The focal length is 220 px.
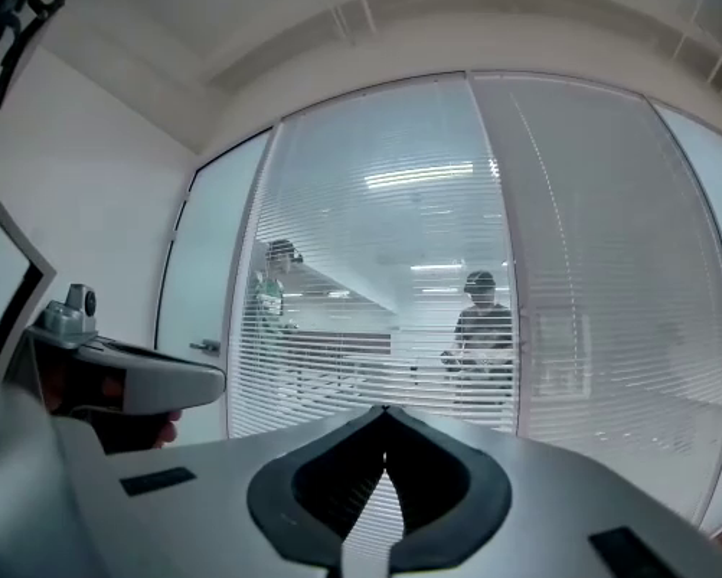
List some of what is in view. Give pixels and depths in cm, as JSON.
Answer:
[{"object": "person", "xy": [484, 327], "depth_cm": 48.4}]

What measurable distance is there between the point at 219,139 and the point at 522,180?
1.855 m

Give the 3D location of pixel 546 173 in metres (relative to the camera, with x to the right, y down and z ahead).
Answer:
(0.558, -0.363, 0.486)

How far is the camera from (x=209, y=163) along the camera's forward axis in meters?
1.259

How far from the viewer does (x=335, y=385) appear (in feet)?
1.949

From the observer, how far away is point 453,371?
0.489 meters

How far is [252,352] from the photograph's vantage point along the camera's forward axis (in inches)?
28.88

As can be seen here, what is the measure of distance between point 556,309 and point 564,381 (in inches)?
7.17

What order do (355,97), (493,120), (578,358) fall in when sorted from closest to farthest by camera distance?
1. (578,358)
2. (493,120)
3. (355,97)

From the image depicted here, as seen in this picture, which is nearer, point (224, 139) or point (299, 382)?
point (299, 382)

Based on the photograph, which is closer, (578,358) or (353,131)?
(578,358)

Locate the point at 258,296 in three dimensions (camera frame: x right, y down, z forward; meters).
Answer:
(-0.379, 0.025, 0.775)

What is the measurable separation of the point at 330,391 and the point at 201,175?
1.662 meters

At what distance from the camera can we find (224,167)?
3.753 feet

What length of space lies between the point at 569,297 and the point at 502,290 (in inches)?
7.28

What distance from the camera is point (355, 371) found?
58.2cm

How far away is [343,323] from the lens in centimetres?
62.6

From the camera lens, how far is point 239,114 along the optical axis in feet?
4.164
